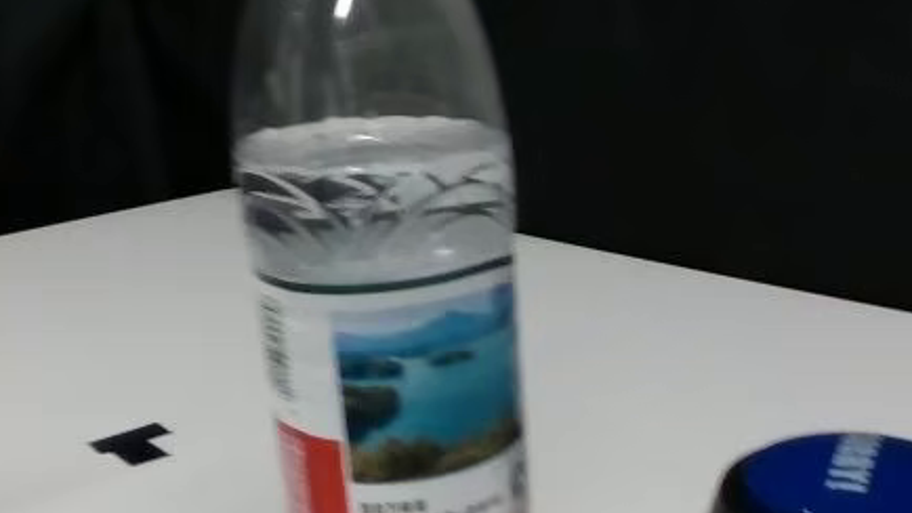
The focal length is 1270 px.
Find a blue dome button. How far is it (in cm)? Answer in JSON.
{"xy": [835, 486], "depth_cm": 36.5}
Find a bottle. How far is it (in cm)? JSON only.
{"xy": [372, 146], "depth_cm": 26.2}
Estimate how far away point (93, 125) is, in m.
0.946
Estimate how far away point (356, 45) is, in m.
0.260
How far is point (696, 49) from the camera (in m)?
0.637
